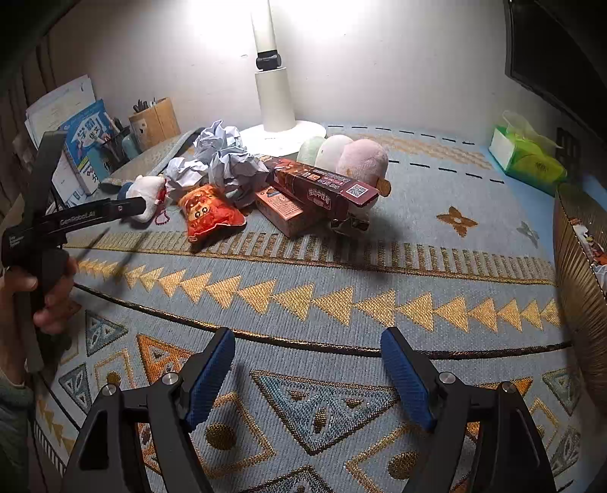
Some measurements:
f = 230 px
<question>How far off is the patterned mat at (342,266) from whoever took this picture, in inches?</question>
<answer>The patterned mat at (342,266) sits about 6.5 inches away.</answer>
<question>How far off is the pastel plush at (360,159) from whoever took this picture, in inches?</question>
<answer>The pastel plush at (360,159) sits about 5.5 inches away.</answer>
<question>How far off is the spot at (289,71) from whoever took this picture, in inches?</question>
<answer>The spot at (289,71) sits about 11.2 inches away.</answer>
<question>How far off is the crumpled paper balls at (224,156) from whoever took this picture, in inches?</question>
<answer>The crumpled paper balls at (224,156) sits about 7.2 inches away.</answer>
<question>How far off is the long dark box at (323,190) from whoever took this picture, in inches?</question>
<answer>The long dark box at (323,190) sits about 5.6 inches away.</answer>
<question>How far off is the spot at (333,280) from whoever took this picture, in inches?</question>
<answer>The spot at (333,280) sits about 6.2 inches away.</answer>
